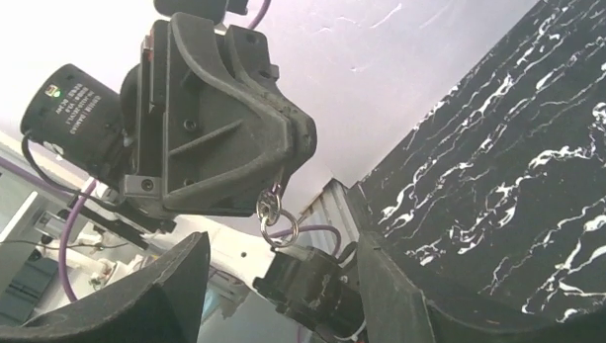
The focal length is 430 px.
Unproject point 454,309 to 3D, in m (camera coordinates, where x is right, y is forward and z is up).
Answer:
(0.026, 0.073, -0.024)

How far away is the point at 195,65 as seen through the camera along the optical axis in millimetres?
195

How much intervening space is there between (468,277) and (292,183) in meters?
0.410

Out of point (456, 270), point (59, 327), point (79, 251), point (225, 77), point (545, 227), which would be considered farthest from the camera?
point (79, 251)

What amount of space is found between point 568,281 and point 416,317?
36.4 cm

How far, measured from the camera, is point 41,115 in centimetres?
25.4

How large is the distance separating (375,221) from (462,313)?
58.2cm

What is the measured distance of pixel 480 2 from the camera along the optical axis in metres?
0.695

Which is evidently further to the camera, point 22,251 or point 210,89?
point 22,251

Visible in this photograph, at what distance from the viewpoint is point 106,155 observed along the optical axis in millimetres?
269

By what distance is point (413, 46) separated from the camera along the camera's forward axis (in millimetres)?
715

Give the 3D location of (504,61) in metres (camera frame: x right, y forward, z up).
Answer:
(0.288, 0.624, 0.157)

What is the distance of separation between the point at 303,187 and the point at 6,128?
1.672 ft

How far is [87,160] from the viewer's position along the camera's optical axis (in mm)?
269

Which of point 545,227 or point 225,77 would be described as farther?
point 545,227

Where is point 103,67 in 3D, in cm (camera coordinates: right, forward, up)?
(-30.9, 65.5, 16.0)

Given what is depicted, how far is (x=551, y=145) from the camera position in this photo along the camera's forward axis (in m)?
0.473

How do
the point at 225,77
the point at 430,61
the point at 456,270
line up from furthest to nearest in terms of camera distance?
1. the point at 430,61
2. the point at 456,270
3. the point at 225,77

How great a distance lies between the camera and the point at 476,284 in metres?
0.444

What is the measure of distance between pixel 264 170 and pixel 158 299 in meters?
0.073

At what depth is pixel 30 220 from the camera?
847mm

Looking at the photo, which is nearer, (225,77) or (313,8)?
(225,77)

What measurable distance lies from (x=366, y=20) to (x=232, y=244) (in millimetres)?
416
